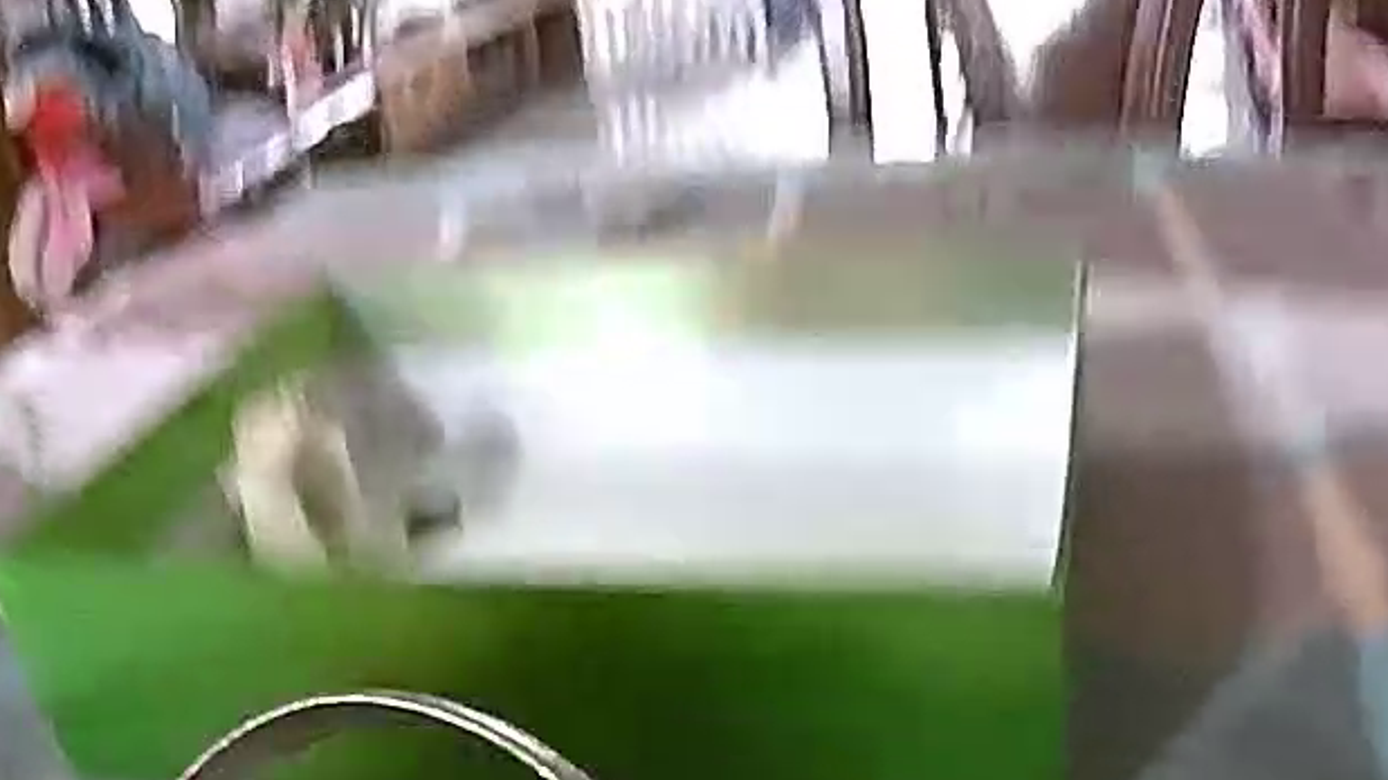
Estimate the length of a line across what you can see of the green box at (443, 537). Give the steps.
Actual span ≈ 30.3 cm
Edge pixels: (24, 525), (1066, 555)
Span in pixels = √((1066 − 24)² + (555 − 525)²) = 1042 px
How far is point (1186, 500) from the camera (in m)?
0.418
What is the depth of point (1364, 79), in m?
2.431
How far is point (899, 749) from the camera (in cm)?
28.7
